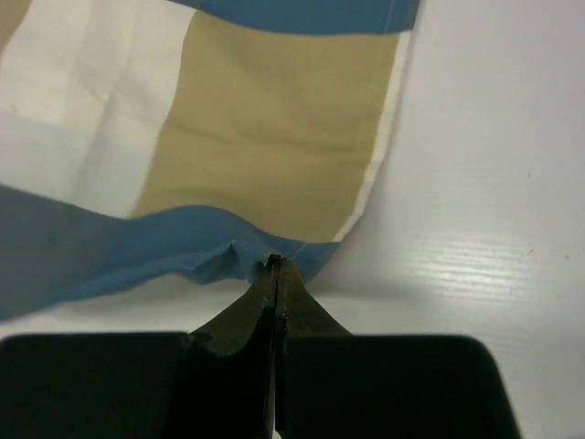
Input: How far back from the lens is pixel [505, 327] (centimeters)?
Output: 21.6 cm
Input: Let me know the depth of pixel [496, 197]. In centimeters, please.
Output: 23.1 cm
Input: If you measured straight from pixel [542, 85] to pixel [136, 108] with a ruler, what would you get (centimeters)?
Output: 29.9 cm
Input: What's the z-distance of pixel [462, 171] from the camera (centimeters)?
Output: 24.1 cm
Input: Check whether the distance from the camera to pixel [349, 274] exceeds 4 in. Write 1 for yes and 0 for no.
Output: 1
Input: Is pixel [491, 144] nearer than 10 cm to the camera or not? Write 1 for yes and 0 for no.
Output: 0
